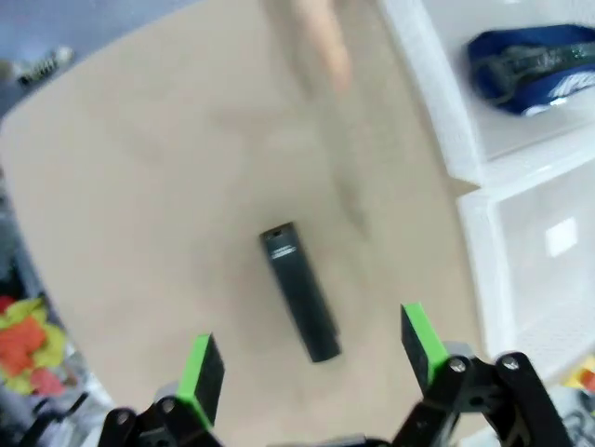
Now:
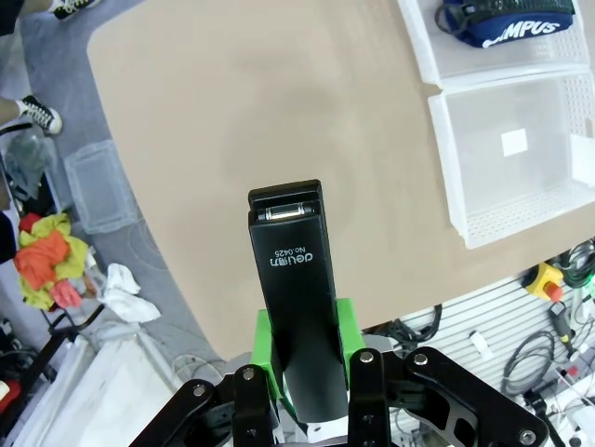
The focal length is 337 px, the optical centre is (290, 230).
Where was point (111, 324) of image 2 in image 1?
[97, 411]
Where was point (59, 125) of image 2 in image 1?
hidden
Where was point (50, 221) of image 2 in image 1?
[24, 306]
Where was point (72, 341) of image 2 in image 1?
[58, 424]
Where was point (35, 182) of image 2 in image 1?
[6, 265]
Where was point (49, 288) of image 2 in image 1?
[27, 375]
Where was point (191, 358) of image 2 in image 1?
hidden
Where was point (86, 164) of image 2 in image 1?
hidden
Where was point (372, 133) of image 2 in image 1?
[387, 260]
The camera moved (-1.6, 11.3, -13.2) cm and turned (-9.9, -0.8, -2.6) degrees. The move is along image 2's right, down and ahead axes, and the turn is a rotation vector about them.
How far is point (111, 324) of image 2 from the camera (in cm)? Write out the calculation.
Match in image 1: (97, 411)
Lens distortion: too large to triangulate
Depth ≈ 161.7 cm
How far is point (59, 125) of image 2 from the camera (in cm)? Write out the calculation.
Match in image 1: hidden, so can't triangulate
Depth ≈ 113.5 cm
